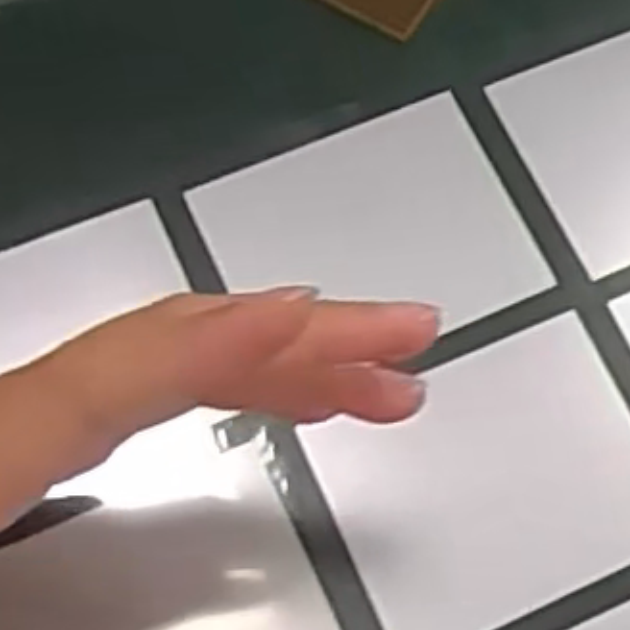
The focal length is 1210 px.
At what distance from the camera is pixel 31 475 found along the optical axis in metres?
0.23

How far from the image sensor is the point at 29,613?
0.35 m

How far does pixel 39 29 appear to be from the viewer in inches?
16.87

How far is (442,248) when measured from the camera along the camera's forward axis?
0.40 m

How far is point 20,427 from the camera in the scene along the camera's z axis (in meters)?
0.22

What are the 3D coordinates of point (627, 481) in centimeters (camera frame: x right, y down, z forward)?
(9.7, 5.2, 37.3)

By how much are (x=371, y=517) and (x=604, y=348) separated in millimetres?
95

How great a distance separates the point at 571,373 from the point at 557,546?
0.06 m

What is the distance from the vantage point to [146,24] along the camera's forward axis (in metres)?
0.43

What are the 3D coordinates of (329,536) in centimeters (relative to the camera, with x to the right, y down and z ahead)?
(0.5, 6.7, 36.8)

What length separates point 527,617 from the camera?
0.36 meters

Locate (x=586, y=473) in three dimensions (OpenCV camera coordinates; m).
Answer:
(0.085, 0.049, 0.374)

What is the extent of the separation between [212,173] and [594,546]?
17.2 cm

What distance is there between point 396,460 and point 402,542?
25 millimetres

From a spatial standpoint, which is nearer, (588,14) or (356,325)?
(356,325)

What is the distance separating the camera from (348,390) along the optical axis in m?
0.26

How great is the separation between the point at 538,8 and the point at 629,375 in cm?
14.1

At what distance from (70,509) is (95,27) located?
0.17m

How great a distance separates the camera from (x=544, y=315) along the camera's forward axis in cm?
39.0
